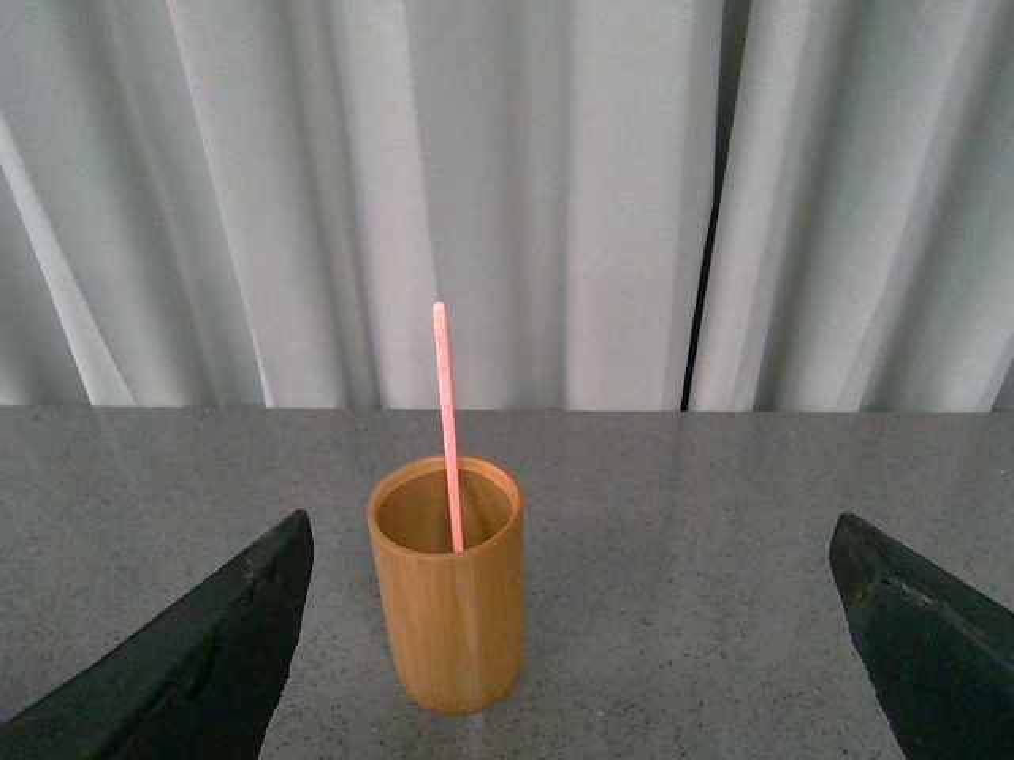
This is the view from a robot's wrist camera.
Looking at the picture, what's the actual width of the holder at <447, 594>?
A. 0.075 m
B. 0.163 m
A. 0.075 m
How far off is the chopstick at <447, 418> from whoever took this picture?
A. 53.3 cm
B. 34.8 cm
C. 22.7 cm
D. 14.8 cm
B. 34.8 cm
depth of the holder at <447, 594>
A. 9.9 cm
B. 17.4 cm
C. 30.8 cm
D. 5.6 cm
C. 30.8 cm
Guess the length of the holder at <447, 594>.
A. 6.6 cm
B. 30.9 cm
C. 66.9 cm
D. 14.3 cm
D. 14.3 cm
